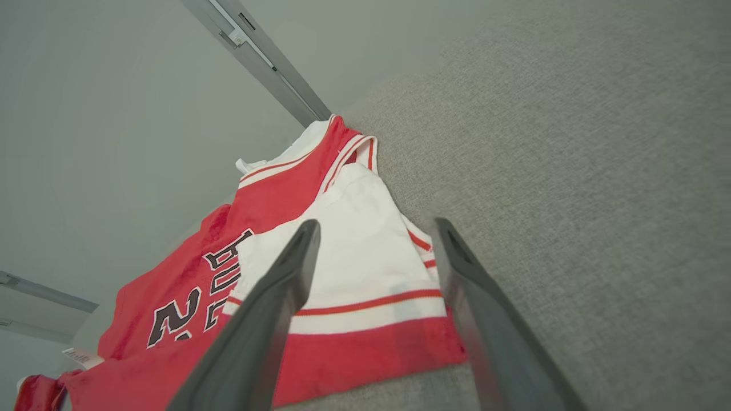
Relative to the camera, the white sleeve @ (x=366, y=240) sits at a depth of 17.2 cm.
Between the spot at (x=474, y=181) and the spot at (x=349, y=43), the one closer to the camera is the spot at (x=474, y=181).
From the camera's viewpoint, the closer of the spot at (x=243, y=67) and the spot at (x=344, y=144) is the spot at (x=344, y=144).
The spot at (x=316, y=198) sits 22.9 cm from the camera.
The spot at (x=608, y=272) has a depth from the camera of 10.9 cm.
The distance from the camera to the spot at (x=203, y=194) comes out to 66.3 cm.
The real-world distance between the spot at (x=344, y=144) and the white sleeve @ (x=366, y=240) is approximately 10.7 cm.
